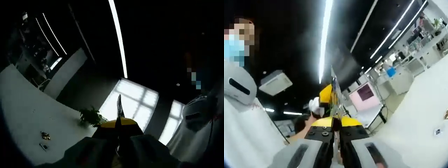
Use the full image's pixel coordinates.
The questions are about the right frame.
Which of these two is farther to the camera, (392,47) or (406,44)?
(392,47)

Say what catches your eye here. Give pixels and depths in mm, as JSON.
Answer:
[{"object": "laptop screen", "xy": [365, 91], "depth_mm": 754}]

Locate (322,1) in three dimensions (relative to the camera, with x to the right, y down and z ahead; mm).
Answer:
(-280, -1699, 1256)

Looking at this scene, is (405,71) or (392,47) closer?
(405,71)

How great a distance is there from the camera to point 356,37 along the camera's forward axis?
9.993 feet

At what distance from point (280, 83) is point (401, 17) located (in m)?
6.227

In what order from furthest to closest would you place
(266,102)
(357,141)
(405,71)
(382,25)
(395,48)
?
1. (395,48)
2. (266,102)
3. (382,25)
4. (405,71)
5. (357,141)

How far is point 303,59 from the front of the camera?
8.504ft

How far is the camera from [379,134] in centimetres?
50.6

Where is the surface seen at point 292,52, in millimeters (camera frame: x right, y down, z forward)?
(-1202, -840, 2120)

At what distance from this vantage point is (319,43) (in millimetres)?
2346

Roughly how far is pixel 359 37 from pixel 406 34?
3311 millimetres

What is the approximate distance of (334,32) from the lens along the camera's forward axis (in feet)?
7.904

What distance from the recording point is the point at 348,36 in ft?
9.280

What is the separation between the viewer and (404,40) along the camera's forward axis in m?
3.638

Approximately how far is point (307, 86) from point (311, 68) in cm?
122.6

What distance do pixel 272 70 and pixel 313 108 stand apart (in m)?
2.658

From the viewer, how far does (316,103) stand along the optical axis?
1.004 feet
